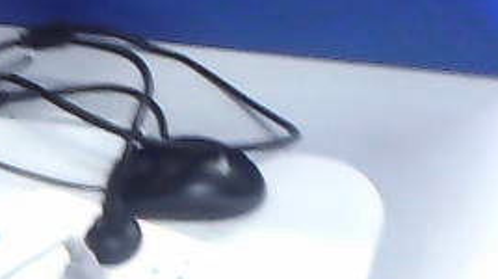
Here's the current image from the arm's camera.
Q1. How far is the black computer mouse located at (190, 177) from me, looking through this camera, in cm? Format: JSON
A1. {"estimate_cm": 56.8}

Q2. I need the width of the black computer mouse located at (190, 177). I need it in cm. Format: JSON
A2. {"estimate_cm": 5.6}

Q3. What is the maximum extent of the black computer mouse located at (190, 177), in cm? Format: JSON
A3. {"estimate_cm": 10.4}

